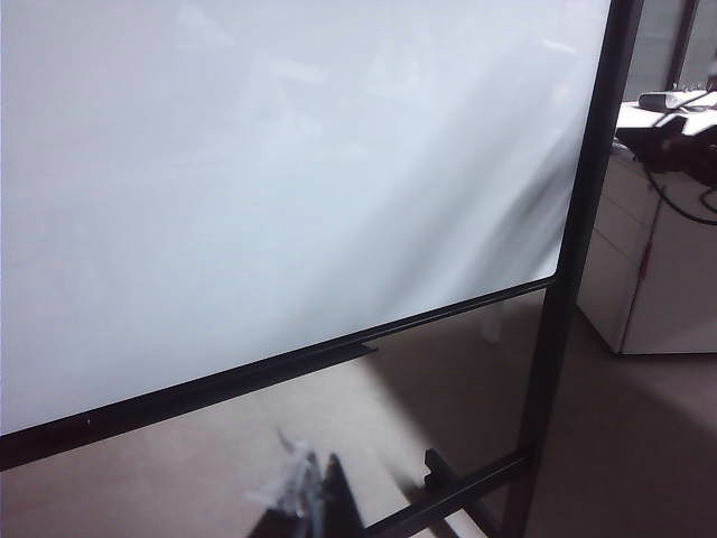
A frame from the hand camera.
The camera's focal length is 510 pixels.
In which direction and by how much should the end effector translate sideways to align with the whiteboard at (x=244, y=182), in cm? 9.8 cm left
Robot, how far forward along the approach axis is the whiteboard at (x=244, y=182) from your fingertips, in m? 0.345 m
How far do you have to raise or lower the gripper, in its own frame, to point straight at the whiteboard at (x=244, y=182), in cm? 6.3 cm down
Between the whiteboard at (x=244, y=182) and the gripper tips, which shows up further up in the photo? the whiteboard at (x=244, y=182)
